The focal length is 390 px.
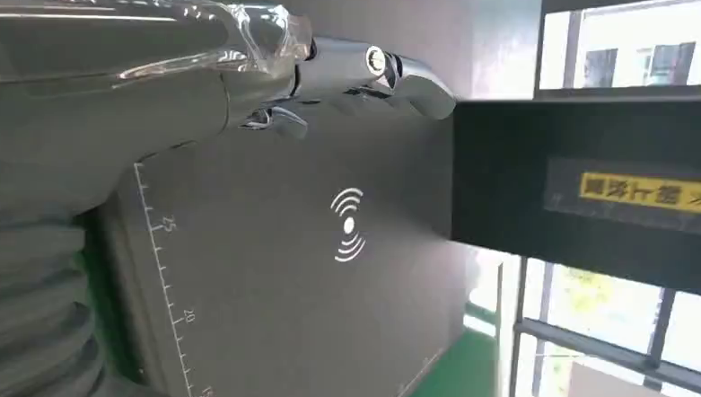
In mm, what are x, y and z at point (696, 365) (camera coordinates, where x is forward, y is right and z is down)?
(1835, 1719, 827)

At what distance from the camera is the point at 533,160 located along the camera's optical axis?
0.336m

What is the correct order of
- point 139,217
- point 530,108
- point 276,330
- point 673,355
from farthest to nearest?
point 673,355 → point 530,108 → point 276,330 → point 139,217

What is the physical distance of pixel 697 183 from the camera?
10.35 inches

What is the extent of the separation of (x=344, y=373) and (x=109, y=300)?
0.195 metres

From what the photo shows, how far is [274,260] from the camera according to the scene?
0.231m

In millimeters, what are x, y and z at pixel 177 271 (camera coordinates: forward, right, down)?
(181, -81, 34)

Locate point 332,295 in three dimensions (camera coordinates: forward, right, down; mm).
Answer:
(281, -13, 71)

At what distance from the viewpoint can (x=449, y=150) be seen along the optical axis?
391 millimetres

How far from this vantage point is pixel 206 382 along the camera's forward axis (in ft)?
0.664

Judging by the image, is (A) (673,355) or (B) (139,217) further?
(A) (673,355)

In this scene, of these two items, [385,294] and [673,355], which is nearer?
[385,294]

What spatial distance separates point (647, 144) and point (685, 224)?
6.5cm

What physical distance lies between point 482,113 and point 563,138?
76 millimetres

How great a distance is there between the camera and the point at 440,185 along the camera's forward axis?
0.386 m

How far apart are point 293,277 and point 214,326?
0.059 m

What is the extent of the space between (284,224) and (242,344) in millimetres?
73

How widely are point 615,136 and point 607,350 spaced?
2.338 metres

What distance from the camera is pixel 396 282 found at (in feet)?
1.149

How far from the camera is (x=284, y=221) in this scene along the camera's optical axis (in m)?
0.234

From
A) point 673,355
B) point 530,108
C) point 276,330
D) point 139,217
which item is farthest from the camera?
point 673,355

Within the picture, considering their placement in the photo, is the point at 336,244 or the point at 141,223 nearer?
the point at 141,223

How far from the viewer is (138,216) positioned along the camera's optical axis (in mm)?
163
